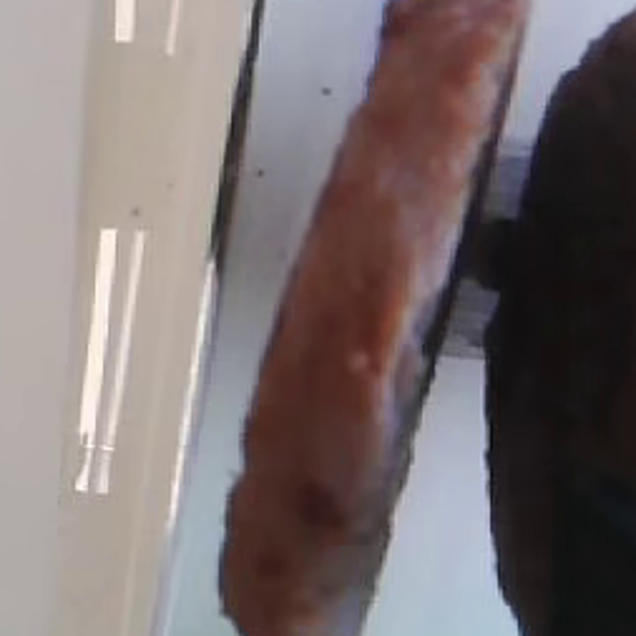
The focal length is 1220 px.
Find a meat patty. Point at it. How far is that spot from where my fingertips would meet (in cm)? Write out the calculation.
Where the fingertips would meet: at (221, 555), depth ≈ 12.2 cm
Meat patty: at (355, 343), depth ≈ 11.6 cm
Ahead = object depth − fingertip depth = 11.6 − 12.2 = -0.6 cm
Right of the fingertips ≈ 1.3 cm
Down from the fingertips ≈ -2.1 cm
Straight-line distance = √(ahead² + right² + down²) = √((-0.6)² + 1.3² + (-2.1)²) = 2.5 cm
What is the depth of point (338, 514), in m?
0.121
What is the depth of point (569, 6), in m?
0.198
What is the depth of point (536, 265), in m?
0.180
